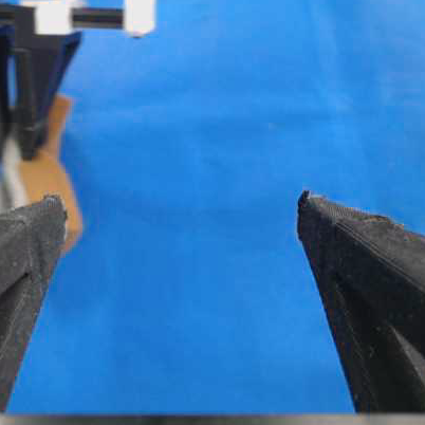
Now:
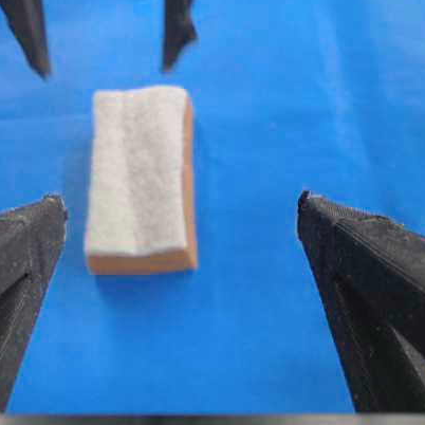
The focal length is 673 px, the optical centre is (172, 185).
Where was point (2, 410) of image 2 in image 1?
on the gripper
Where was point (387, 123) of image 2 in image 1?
[385, 123]
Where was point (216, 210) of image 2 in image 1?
[213, 211]
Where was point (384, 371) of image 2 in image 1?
on the gripper
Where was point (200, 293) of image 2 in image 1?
[197, 293]
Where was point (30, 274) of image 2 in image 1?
on the gripper
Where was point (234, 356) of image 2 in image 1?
[230, 357]
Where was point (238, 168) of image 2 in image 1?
[235, 168]
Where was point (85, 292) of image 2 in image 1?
[81, 292]
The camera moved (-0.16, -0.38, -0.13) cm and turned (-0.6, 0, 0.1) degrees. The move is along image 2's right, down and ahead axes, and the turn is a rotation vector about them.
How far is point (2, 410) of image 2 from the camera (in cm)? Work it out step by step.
Same point in image 1: it moves with the camera, so can't triangulate
Depth by eye ≈ 13.0 cm
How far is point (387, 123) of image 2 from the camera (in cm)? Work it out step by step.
Same point in image 1: (385, 123)
Lens distortion: small
With the camera's turn undone = (385, 123) rotated by (0.6, 0, -0.1) degrees = (385, 116)
Shift in y = 116 − 123 = -7 px, too small to triangulate
Depth by eye ≈ 39.9 cm
